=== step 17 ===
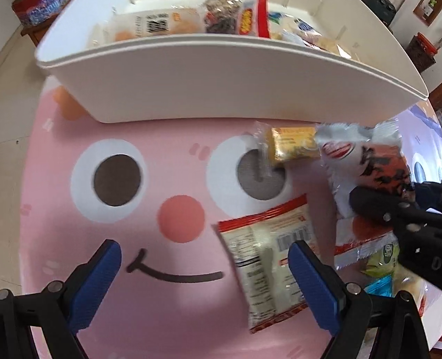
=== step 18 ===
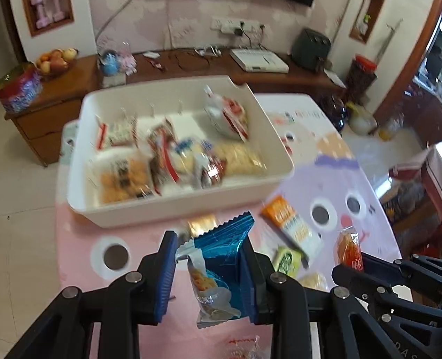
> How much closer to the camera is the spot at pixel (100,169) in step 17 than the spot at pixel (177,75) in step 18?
35.0 inches.
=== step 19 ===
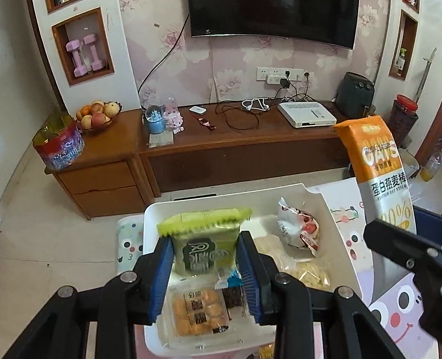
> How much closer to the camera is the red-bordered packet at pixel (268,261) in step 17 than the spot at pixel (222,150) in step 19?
38.7 inches.
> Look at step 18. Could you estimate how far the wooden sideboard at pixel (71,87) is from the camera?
29.0 inches.
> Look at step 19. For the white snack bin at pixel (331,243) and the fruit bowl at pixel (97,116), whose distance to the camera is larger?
The fruit bowl.
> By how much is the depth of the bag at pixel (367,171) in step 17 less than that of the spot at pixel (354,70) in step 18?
48.4 inches.
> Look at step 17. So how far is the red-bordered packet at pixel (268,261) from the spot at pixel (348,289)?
2.7 inches.
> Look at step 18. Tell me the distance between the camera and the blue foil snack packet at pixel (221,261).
4.0 inches.
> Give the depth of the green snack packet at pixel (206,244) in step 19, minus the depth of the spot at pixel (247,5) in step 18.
-37.0 inches.
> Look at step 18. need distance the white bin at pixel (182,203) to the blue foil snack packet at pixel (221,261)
7.0 inches.
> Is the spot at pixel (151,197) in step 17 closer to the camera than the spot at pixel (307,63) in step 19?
Yes.
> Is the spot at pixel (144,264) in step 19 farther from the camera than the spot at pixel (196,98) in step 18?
No.
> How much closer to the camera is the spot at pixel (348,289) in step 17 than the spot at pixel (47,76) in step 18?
26.1 inches.
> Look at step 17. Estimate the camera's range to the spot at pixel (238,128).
6.7 inches.
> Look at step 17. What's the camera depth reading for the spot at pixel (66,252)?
5.0 inches.
